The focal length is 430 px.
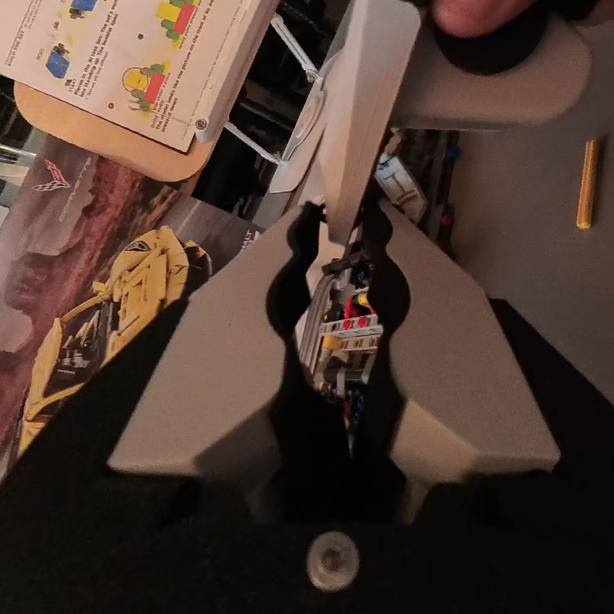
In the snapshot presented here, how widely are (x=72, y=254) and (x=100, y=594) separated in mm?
465

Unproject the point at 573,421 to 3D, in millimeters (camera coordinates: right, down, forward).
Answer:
(44, 18, 69)

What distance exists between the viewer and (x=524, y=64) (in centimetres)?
9.6

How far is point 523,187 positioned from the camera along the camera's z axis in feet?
0.630

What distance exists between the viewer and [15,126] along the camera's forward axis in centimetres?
445.2

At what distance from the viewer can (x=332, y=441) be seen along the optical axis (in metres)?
0.098

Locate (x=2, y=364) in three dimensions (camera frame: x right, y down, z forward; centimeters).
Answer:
(-28.7, 4.9, 45.2)

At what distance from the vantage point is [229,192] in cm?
195.4

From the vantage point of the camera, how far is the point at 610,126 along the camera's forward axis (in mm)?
159

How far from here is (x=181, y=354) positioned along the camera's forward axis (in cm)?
8.6

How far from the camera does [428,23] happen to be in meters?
0.095

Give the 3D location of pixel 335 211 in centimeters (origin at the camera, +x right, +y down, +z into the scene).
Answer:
(0.9, -2.8, 12.1)

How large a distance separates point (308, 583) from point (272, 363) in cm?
3.7

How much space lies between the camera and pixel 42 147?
0.439 metres
